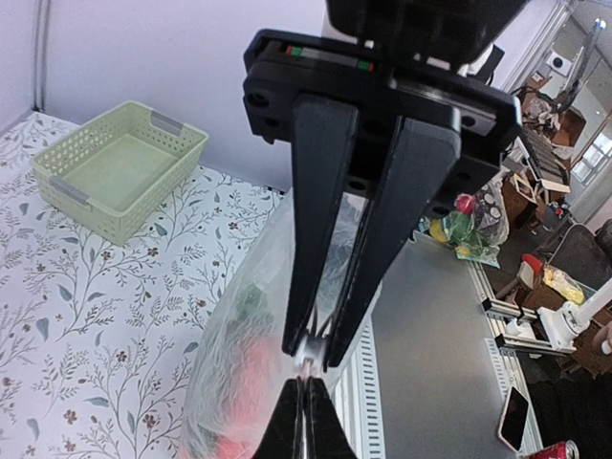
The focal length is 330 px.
Check whether the distance from the camera to the spot at pixel 317,174 exceeds 4 cm. (yes/no)
=> Yes
Give me the range from the camera to the spot at pixel 440,401. Answer in centimetres. Digits only.
=> 48.3
Could you check which is nearer to the camera, the spot at pixel 184,219 or the spot at pixel 397,272?
=> spot at pixel 184,219
How far does the spot at pixel 552,344 lie from the point of view of this shot (centimetres)? Digits only.
=> 70.9
how far the spot at pixel 397,272 from the spot at pixel 317,174
Answer in centimetres. Digits only.
=> 64.2
Please report the distance between the lens and the spot at pixel 497,425. Answer in centimetres. Digits only.
=> 48.1
Compute the depth of the spot at pixel 425,111 in camera coordinates. Answer in centimetres. Digits only.
=> 8.8
